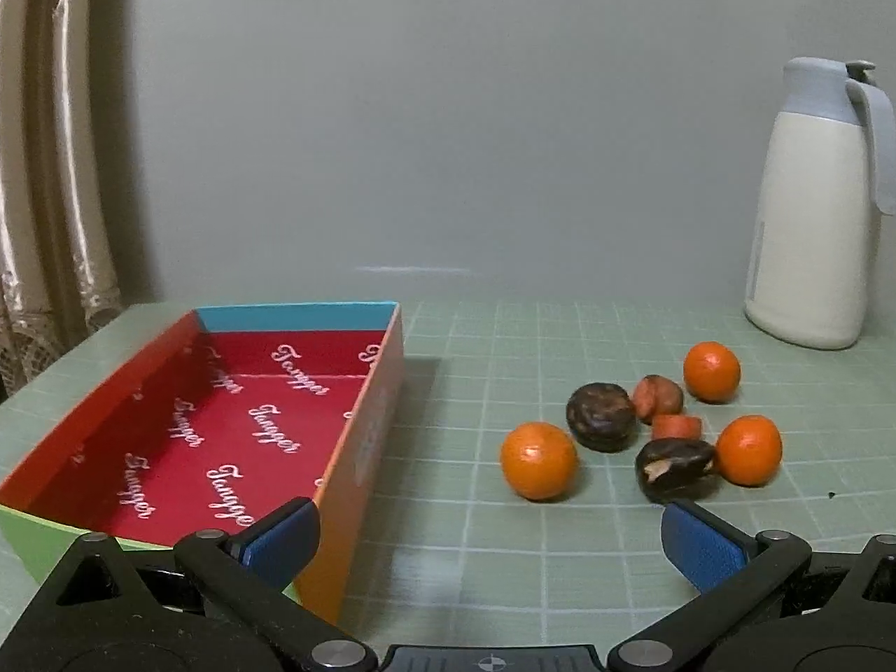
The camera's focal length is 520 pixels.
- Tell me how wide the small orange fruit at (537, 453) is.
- approx. 37mm
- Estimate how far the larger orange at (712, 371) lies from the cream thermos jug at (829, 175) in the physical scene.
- approx. 214mm
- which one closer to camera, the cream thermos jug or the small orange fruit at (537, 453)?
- the small orange fruit
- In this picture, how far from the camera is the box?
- approx. 328mm
